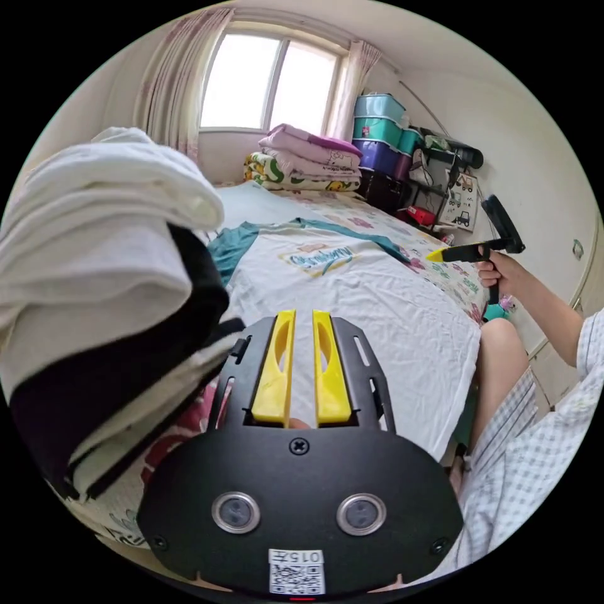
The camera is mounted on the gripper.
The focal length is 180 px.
**Question:** I want the depth gap: how far behind the spot at 279,406 is the spot at 432,345? I need it in metres. Answer in a sentence.
**Answer:** It's 0.279 m farther away.

**Question:** Is the spot at 397,234 farther from the camera than the spot at 243,171, or is it the other way around? Answer in a sentence.
**Answer:** It's the spot at 243,171.

**Question:** Please report the distance between the lens and the spot at 453,330. I need it in metres. Answer in a sentence.
**Answer:** I'd say 0.395 m.

